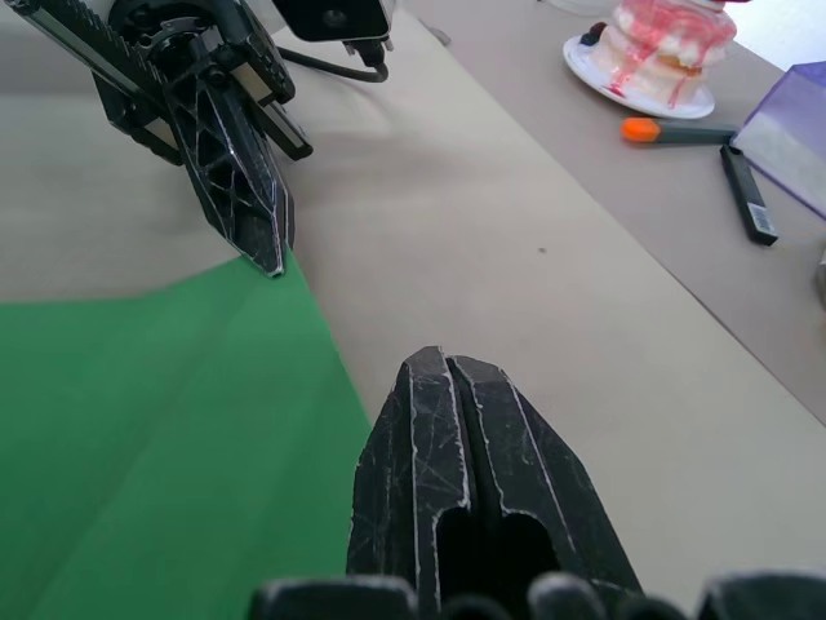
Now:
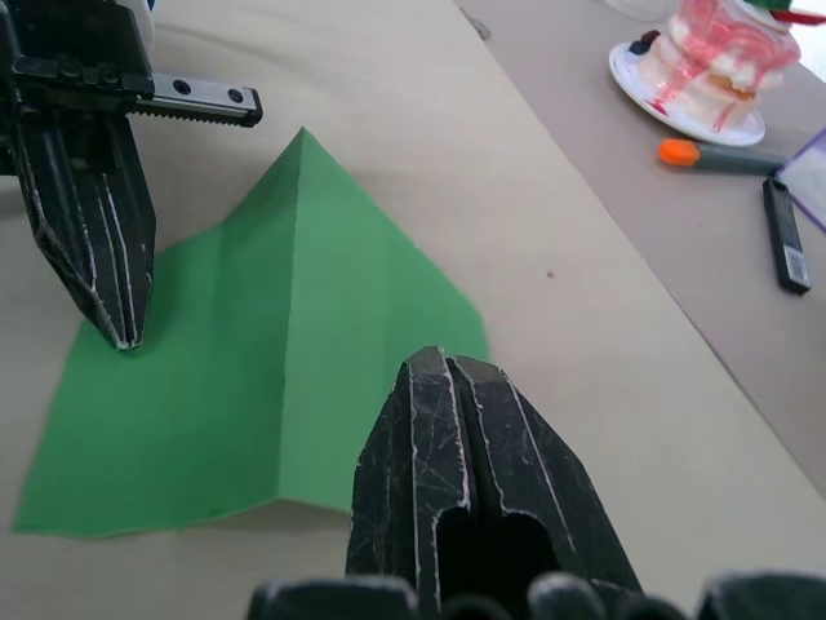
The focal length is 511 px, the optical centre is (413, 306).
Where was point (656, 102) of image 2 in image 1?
[613, 87]
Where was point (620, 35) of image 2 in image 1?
[567, 30]
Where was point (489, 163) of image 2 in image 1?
[470, 157]
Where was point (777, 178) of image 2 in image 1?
[732, 144]
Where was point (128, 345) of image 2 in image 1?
moved
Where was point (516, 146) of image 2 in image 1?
[492, 139]
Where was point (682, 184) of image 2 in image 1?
[647, 158]
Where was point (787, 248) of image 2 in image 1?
[751, 205]
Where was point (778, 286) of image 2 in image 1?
[748, 240]
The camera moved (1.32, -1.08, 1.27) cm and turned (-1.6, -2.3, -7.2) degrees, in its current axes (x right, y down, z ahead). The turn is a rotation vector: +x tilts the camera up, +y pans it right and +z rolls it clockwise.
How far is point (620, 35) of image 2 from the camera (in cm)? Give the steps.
In image 1: (567, 30)
Lens distortion: small
With the camera's turn undone = (567, 30) rotated by (1.6, 2.3, 7.2) degrees = (628, 31)
Parallax in x = 628 - 620 = 8 px, too small to triangulate
Estimated depth ≈ 44.1 cm
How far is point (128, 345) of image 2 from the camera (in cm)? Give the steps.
In image 1: it moved, so can't triangulate
Estimated depth ≈ 14.8 cm
